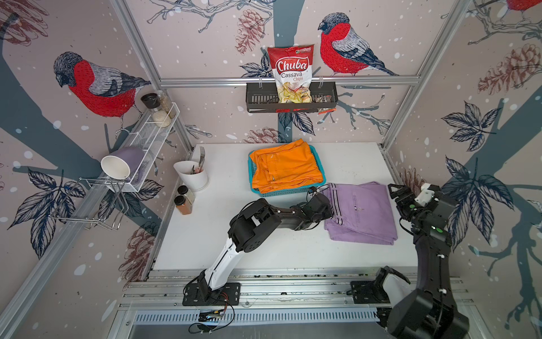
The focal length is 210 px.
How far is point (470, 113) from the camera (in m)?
0.717
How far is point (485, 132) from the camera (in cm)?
67.2
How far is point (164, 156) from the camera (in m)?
1.032
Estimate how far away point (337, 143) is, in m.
1.261
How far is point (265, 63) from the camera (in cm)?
92.5
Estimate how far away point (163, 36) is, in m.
0.816
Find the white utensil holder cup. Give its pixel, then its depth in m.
(198, 181), 0.990 m
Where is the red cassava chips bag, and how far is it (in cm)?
(291, 65), 81.5 cm
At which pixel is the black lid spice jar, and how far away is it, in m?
(152, 100), 0.795 m
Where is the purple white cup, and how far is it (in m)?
(121, 163), 0.618 m
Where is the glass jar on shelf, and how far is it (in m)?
(165, 103), 0.866 m
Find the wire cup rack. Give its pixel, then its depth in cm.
(93, 202), 59.5 cm
